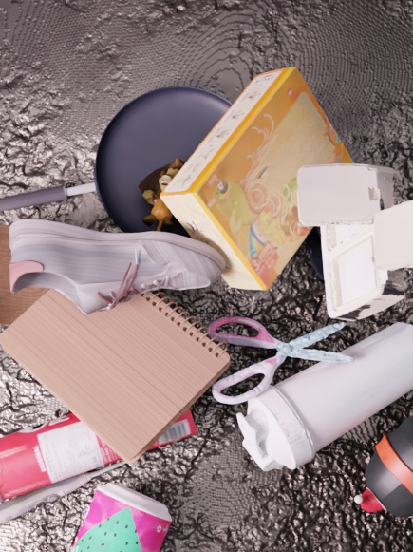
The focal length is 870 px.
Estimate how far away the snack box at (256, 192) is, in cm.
95.1
